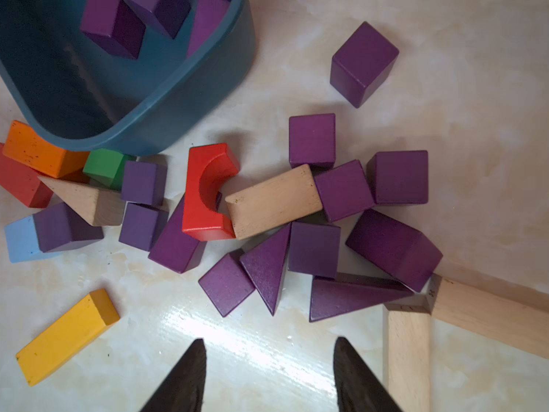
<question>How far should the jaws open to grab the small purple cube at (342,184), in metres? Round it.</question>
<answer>About 0.03 metres.</answer>
